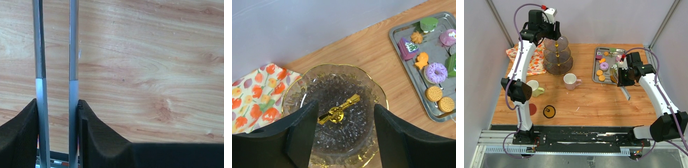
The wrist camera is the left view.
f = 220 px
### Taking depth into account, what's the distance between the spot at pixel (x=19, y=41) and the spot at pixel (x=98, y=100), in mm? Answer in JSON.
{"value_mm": 141}

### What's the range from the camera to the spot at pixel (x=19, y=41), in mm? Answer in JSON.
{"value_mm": 282}

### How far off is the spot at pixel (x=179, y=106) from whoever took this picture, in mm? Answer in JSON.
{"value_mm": 341}

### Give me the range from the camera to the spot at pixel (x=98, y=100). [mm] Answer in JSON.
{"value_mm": 330}

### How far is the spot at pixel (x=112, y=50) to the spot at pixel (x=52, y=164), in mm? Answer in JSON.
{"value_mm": 232}

